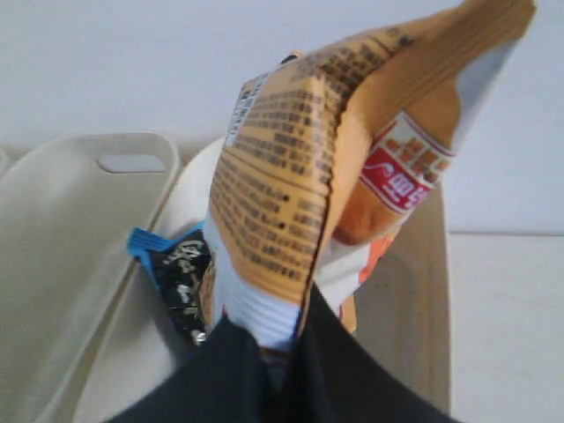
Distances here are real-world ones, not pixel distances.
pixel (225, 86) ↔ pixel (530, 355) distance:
0.286m.
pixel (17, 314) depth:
0.399m.
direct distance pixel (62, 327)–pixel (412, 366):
0.368m.
